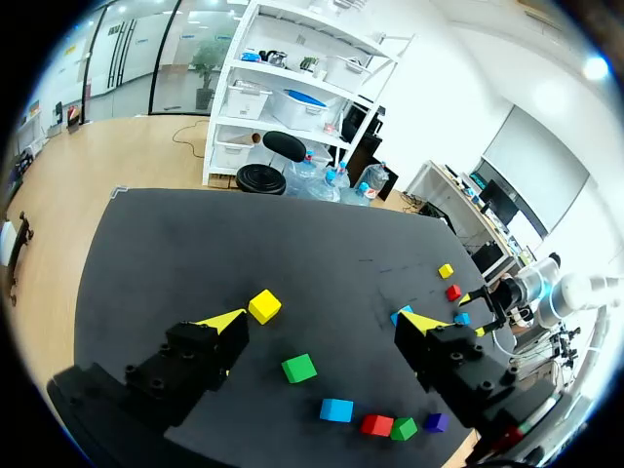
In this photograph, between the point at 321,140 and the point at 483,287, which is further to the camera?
the point at 321,140

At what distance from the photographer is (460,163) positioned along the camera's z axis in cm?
263.9

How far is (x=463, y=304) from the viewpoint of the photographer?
43.3cm

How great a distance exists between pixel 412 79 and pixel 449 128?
0.960m

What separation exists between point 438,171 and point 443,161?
1.183 ft

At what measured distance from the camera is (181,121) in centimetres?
203.5

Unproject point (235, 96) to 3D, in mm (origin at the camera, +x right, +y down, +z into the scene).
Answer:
(-547, -908, 992)

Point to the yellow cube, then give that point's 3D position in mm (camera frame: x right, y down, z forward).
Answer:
(264, 305), at (-72, 85, 244)

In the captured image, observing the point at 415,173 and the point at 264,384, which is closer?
the point at 264,384

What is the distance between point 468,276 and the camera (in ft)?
1.998

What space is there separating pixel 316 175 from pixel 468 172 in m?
3.030

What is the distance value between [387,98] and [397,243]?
2124mm

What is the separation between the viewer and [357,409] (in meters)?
0.210

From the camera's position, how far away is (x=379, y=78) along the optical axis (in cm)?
163.9

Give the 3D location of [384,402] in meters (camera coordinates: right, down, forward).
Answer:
(0.097, 0.250, 0.228)

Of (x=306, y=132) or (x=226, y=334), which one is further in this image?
(x=306, y=132)

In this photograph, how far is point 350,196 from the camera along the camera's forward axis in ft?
4.828

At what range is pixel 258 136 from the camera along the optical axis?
1.275 meters
